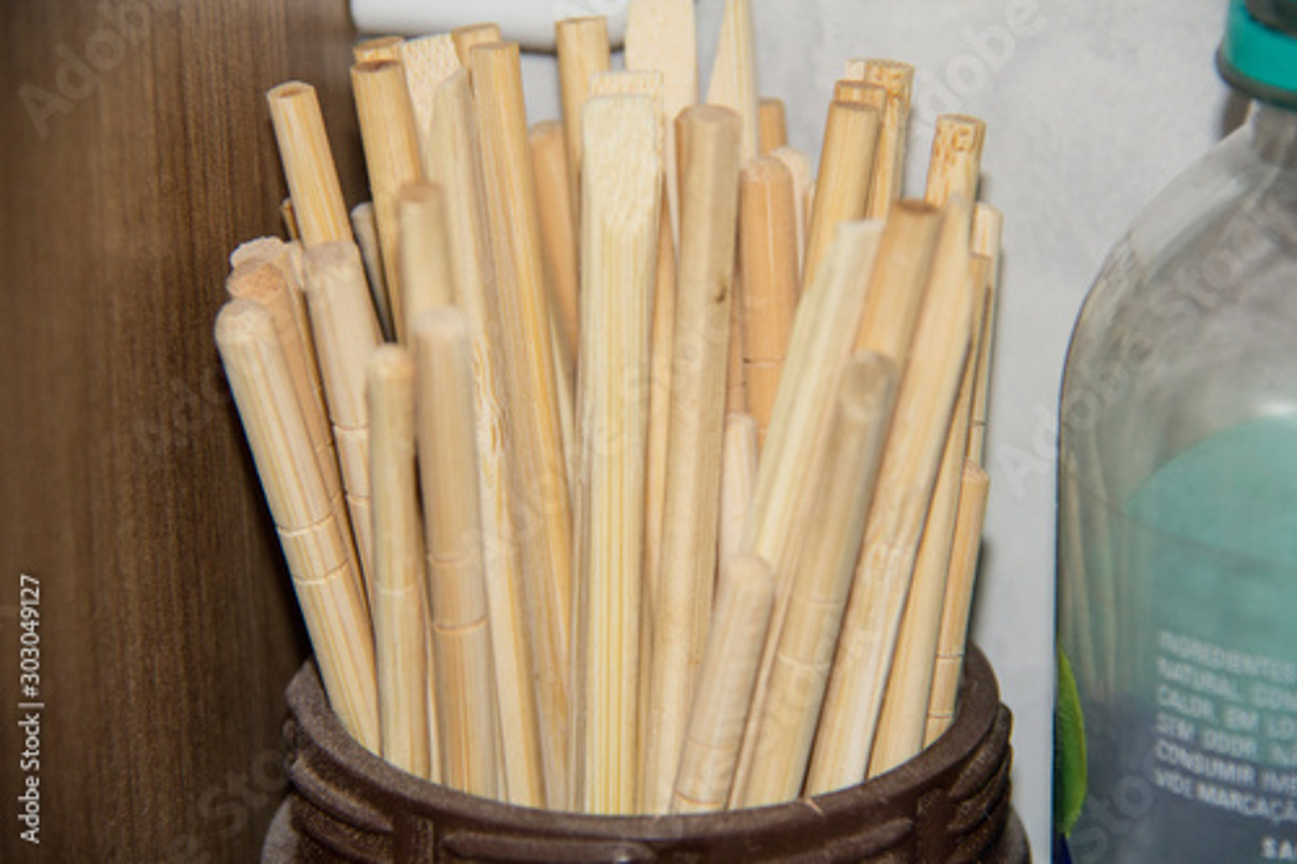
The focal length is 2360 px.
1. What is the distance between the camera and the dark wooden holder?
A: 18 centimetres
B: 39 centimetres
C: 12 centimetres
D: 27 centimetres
D: 27 centimetres
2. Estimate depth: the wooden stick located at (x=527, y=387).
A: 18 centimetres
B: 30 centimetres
B: 30 centimetres
